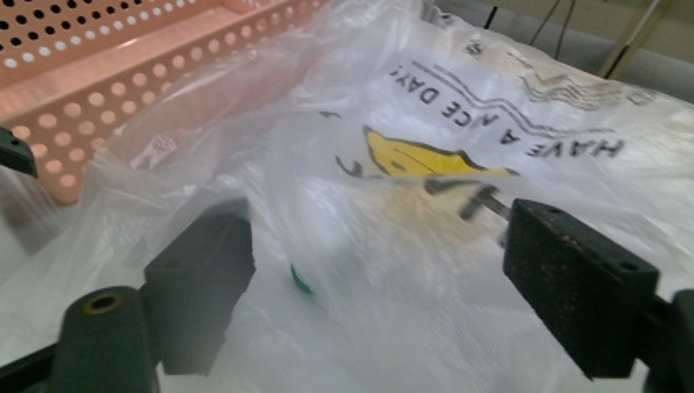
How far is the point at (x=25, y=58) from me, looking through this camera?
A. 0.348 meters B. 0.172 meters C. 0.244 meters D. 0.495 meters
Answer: A
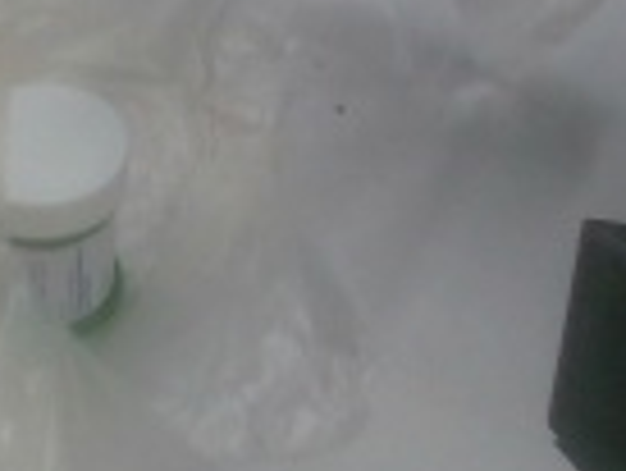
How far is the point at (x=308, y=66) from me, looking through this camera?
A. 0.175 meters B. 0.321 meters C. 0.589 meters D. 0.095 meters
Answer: B
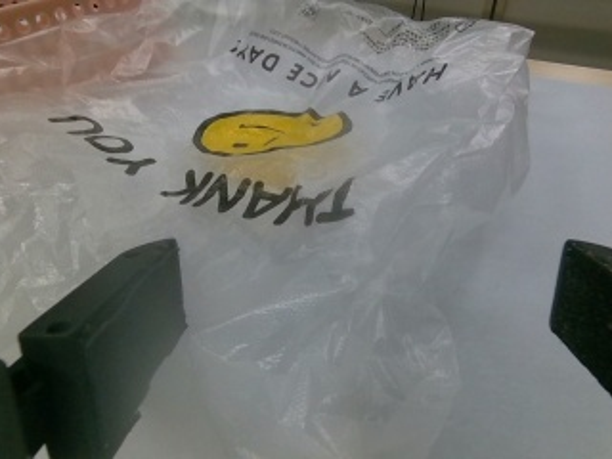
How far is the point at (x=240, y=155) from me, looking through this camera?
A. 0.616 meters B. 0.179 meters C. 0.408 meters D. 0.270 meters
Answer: D
